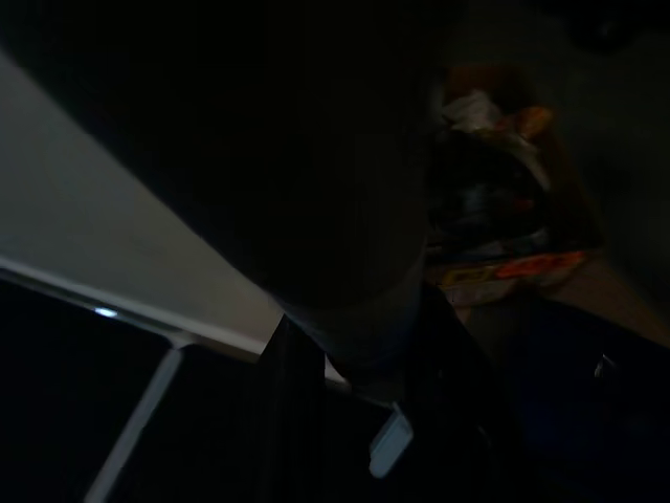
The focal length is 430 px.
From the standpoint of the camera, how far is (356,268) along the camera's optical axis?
6.9cm

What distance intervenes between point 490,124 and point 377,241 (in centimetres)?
79.3

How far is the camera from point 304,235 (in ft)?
0.202

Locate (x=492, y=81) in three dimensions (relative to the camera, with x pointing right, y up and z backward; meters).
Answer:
(0.296, 0.326, -0.820)

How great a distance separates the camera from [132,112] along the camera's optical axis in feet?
0.167

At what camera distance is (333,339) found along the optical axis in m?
0.073

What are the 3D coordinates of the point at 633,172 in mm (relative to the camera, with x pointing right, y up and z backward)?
(586, 154, -841)

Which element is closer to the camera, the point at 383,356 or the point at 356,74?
the point at 356,74

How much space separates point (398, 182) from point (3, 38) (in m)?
0.059

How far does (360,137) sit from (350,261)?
2.1 cm

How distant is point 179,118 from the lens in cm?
5.0

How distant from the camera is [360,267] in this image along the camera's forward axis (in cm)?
6.9

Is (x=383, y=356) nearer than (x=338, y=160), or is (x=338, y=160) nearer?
(x=338, y=160)

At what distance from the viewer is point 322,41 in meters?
0.049

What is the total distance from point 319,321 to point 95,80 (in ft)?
0.152

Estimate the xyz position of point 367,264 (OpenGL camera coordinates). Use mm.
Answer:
(5, -2, -69)

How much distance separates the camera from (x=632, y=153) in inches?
33.65

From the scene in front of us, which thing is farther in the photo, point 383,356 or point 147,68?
point 383,356

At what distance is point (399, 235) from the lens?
0.069 m
